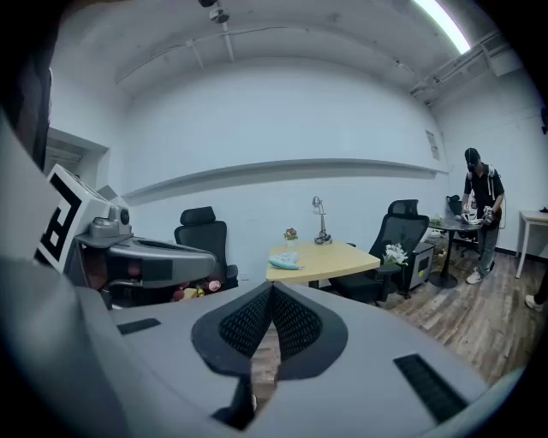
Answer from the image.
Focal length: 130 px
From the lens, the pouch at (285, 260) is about 674mm away.
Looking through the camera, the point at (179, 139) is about 1066mm away.
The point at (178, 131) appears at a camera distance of 1056mm.
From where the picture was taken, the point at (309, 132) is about 1132mm away.
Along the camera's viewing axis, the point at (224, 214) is 1292mm out.
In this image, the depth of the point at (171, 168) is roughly 1082mm.
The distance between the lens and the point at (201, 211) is 1202mm.
